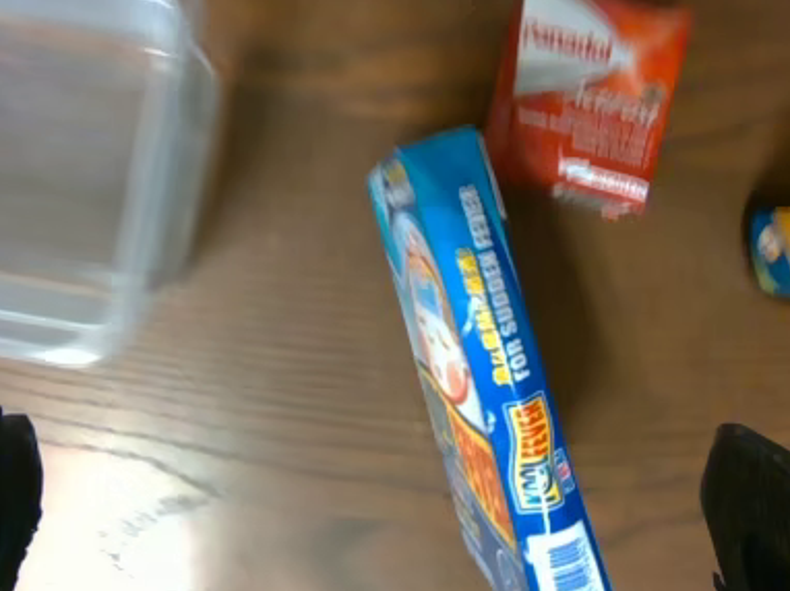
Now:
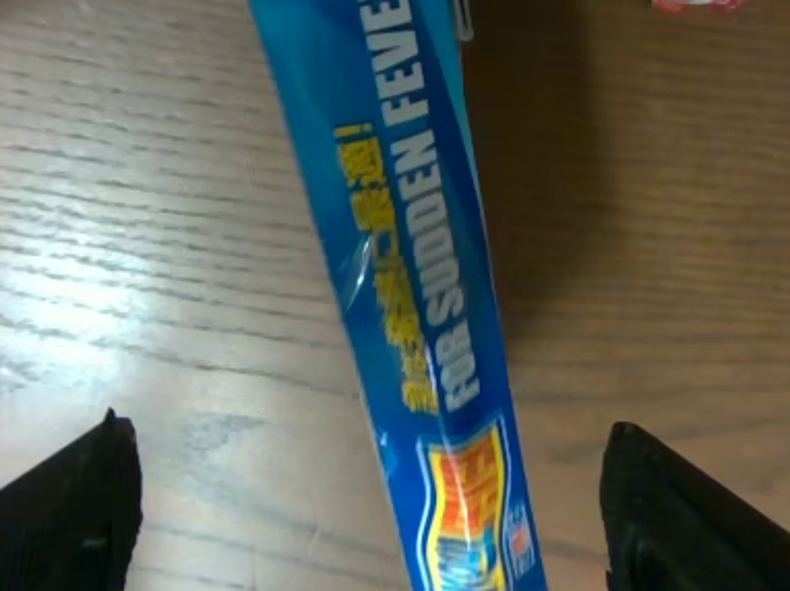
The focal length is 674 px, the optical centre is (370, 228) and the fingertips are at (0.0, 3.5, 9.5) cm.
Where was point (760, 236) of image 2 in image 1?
[703, 357]
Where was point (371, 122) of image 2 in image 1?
[471, 248]
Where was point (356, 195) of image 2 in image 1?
[466, 279]
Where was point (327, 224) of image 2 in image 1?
[451, 295]
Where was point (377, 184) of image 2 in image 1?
[476, 274]
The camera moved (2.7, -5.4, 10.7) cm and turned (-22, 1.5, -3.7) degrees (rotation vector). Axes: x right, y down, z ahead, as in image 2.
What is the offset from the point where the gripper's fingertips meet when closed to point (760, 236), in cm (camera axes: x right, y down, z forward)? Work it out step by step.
In image 1: (703, 357)
Lens distortion: small
With the camera's turn undone = (703, 357) rotated by (22, -1.5, 3.7) degrees = (679, 116)
Parallax in y = 116 - 236 = -120 px
Pixels from centre = 116 - 228 = -112 px
Depth = (focal length · move down - pixels from centre · move ahead) / parallax = (674 · (-5.4) - (-112) · 10.7) / (-120) = (-3639.6 - (-1198.4)) / (-120) = -2441.2 / (-120) = 20.3 cm
Right of the camera ≈ 11.9 cm
Down from the camera ≈ 0.3 cm
Offset = (right, down, depth) - fingertips = (11.9, 0.3, 20.3) - (0.0, 3.5, 9.5) = (11.9, -3.2, 10.8) cm
Would closing now pinch that exact spot? no
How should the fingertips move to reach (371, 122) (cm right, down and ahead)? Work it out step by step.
In image 1: (471, 248)
Lens distortion: small
With the camera's turn undone = (471, 248) rotated by (22, -1.5, 3.7) degrees = (466, -14)
Parallax in y = -14 - 122 = -136 px
Pixels from centre = -14 - 228 = -242 px
Depth = (focal length · move down - pixels from centre · move ahead) / parallax = (674 · (-5.4) - (-242) · 10.7) / (-136) = (-3639.6 - (-2589.4)) / (-136) = -1050.2 / (-136) = 7.7 cm
Right of the camera = (x - centre x) · depth / focal length = (371 - 370) · 7.7 / 674 = 0.0 cm
Down from the camera = (y - centre y) · depth / focal length = (122 - 228) · 7.7 / 674 = -1.2 cm
Offset = (right, down, depth) - fingertips = (0.0, -1.2, 7.7) - (0.0, 3.5, 9.5) = (0.0, -4.7, -1.8) cm
Would closing now pinch that exact spot? no
